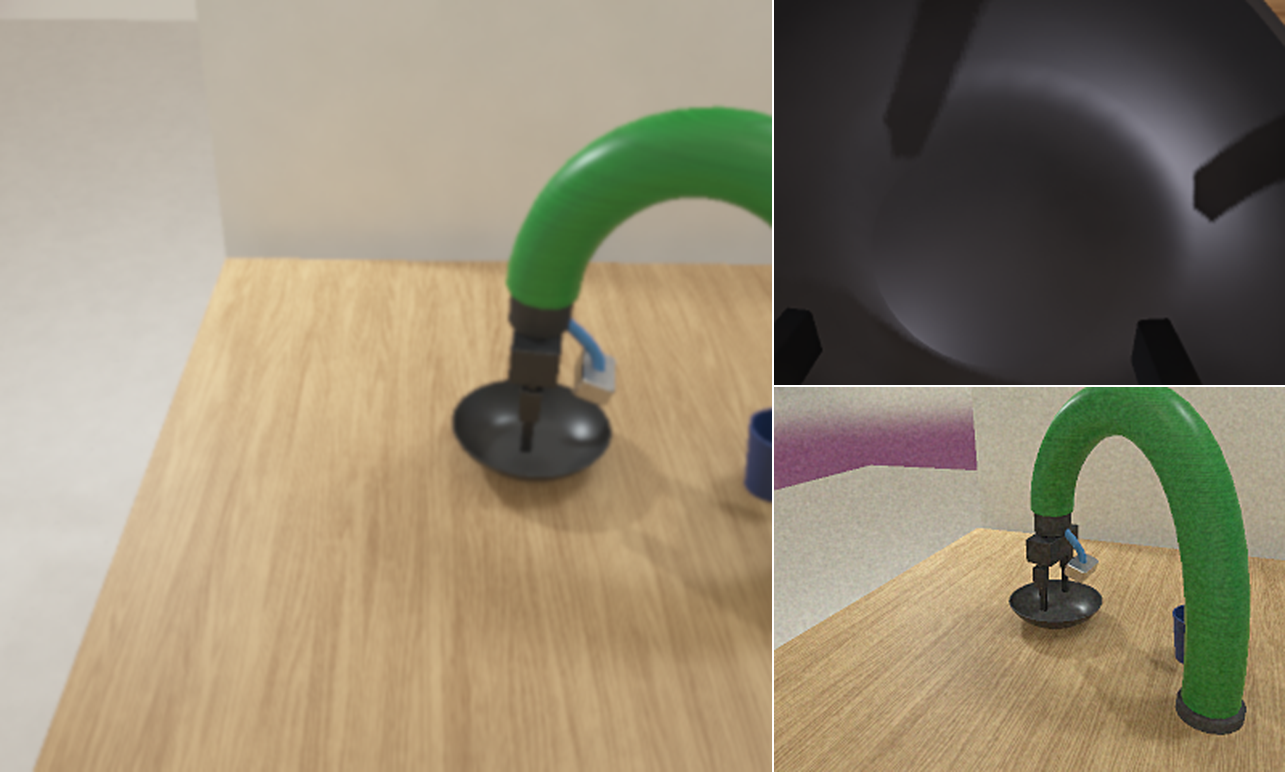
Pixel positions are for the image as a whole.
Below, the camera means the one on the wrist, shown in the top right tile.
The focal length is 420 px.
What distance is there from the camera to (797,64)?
84 mm

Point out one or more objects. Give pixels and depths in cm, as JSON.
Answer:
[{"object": "bowl", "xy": [1006, 200], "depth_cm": 11.2}]

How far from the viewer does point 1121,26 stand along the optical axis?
0.083 metres

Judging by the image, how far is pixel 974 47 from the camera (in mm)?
93

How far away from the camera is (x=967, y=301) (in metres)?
0.122

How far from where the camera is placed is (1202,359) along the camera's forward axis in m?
0.112

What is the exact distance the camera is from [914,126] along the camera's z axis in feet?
0.349

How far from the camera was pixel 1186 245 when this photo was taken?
0.110 metres

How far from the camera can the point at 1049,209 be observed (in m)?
0.113
